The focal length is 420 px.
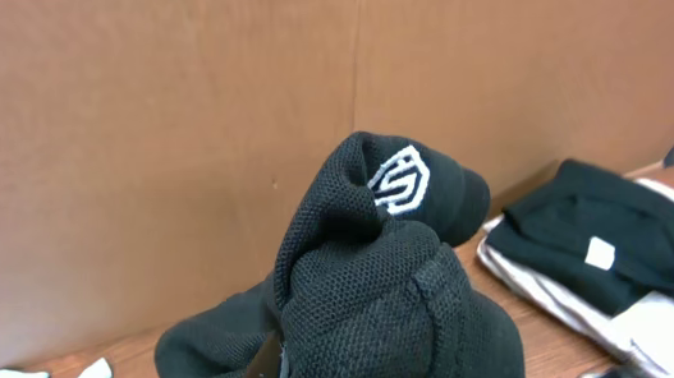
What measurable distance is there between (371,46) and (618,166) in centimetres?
63.3

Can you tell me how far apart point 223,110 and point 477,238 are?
49.9 centimetres

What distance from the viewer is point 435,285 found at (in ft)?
0.292

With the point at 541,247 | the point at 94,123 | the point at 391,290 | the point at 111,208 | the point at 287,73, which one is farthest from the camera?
the point at 541,247

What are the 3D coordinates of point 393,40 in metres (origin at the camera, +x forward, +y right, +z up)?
(0.408, 0.053, 0.143)

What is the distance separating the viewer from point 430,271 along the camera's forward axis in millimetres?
91

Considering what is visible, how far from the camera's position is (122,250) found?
0.456 meters

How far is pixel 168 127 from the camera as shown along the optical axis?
365 mm

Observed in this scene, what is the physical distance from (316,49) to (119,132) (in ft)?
0.614

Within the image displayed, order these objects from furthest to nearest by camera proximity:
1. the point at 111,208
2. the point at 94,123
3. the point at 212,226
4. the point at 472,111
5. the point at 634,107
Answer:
the point at 634,107
the point at 472,111
the point at 212,226
the point at 111,208
the point at 94,123

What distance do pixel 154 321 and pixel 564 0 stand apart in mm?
661

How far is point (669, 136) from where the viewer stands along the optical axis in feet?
2.568

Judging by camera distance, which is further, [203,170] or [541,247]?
[541,247]

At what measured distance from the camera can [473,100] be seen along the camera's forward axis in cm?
51.5

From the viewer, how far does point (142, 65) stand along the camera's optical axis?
31.6 centimetres

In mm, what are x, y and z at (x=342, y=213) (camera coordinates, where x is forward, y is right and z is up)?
(98, 1, -6)

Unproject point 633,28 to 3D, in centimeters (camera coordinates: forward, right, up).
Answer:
(53.8, 36.3, 19.7)

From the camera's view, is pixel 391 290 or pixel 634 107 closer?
pixel 391 290

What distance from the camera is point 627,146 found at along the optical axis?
2.472 ft

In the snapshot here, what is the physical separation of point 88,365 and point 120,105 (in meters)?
0.439

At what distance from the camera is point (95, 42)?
29.0 centimetres

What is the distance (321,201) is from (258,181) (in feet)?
1.235

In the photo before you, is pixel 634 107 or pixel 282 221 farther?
pixel 634 107
